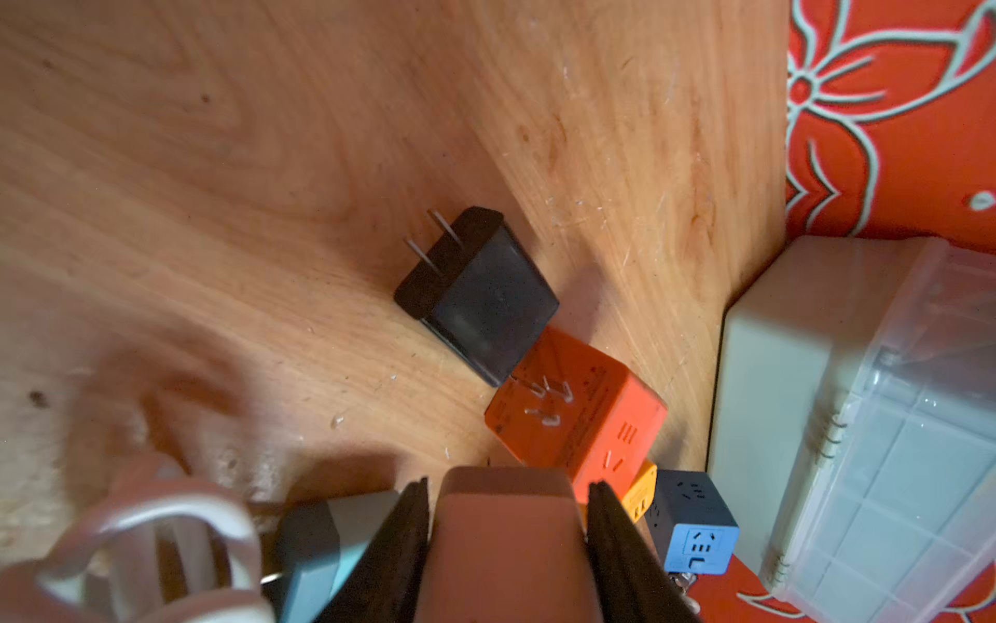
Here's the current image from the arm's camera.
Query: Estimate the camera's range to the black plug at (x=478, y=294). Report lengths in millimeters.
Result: Its depth is about 129 mm.
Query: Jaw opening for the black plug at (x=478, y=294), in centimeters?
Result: It measures about 5.8 cm.
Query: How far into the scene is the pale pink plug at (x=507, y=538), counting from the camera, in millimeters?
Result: About 76 mm.
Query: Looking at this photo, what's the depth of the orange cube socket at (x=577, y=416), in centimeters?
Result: The depth is 15.4 cm.
